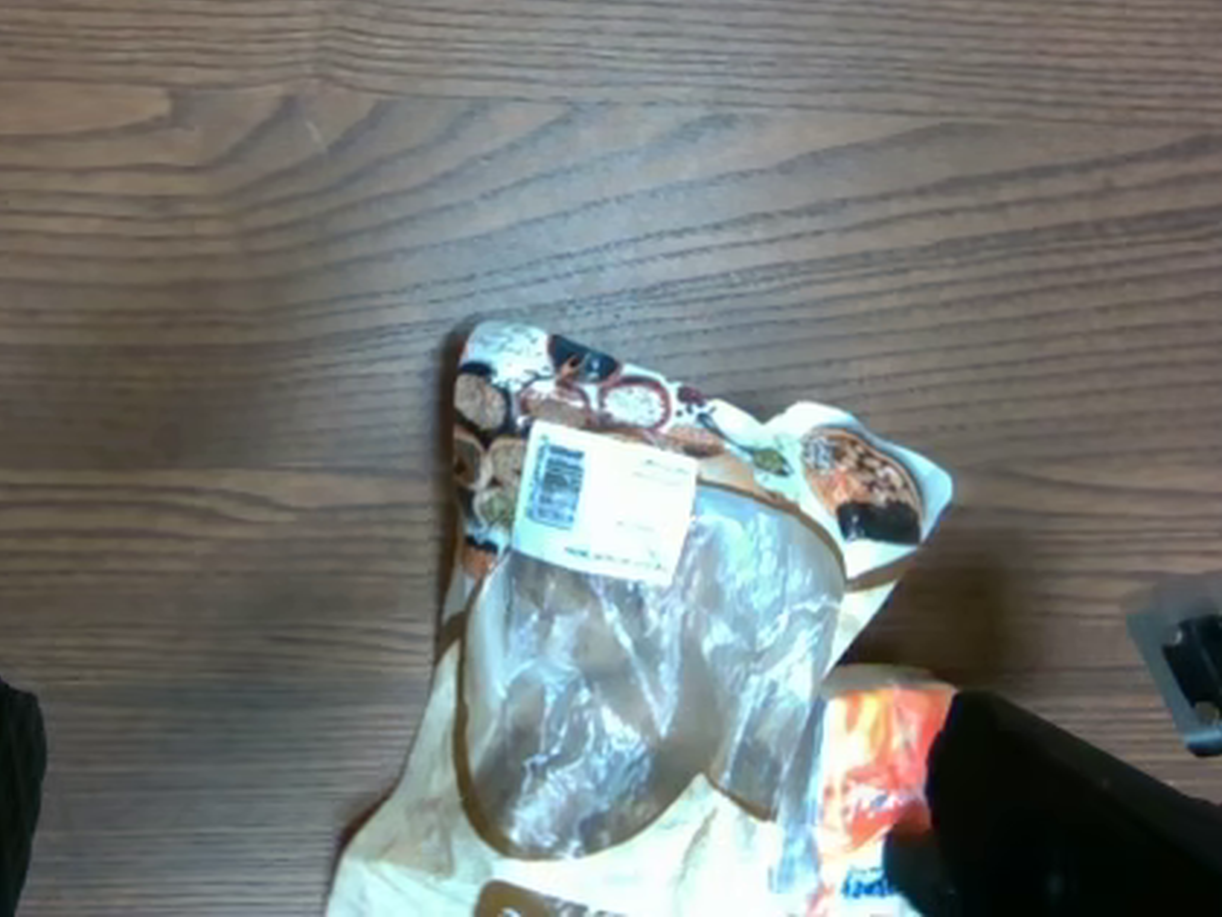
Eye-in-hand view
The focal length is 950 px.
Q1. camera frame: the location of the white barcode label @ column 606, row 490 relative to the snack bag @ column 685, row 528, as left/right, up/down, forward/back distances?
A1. left by 2.3 cm; up by 1.1 cm; back by 0.1 cm

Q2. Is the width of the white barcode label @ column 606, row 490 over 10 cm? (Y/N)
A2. N

